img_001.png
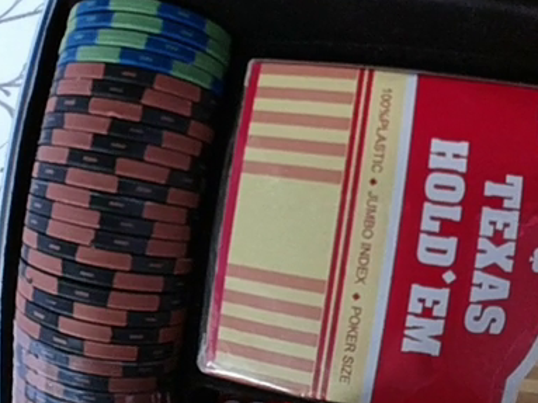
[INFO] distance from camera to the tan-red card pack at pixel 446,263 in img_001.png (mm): 80
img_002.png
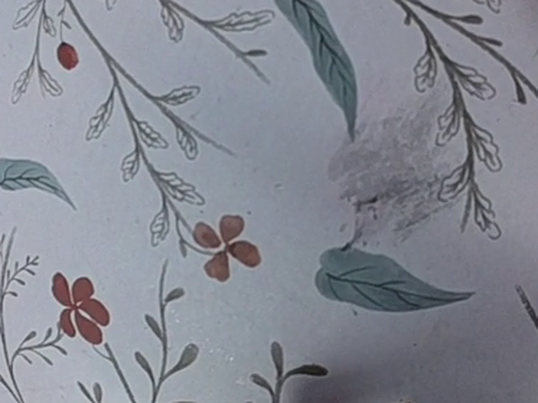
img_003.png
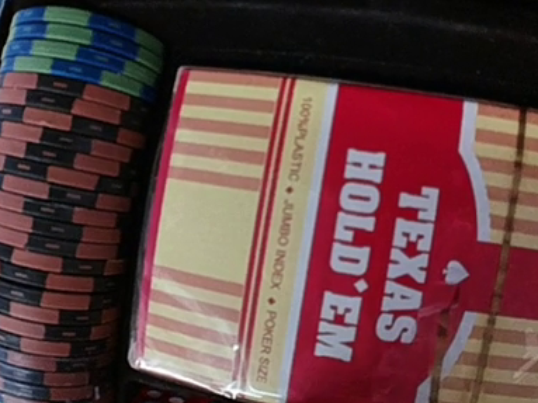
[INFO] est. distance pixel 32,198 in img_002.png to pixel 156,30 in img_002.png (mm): 55
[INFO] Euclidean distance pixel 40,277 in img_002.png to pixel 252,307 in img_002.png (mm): 61
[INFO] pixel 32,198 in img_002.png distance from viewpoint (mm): 117
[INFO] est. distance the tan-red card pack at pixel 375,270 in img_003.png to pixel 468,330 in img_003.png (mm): 20
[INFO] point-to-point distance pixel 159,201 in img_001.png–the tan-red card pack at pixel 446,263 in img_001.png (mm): 54
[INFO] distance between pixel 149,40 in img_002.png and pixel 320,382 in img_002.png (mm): 86
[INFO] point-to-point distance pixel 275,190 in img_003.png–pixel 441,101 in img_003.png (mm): 35
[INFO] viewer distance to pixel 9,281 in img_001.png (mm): 103
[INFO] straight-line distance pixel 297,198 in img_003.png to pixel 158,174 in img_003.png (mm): 30
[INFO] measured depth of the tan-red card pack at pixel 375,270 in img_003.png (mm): 84
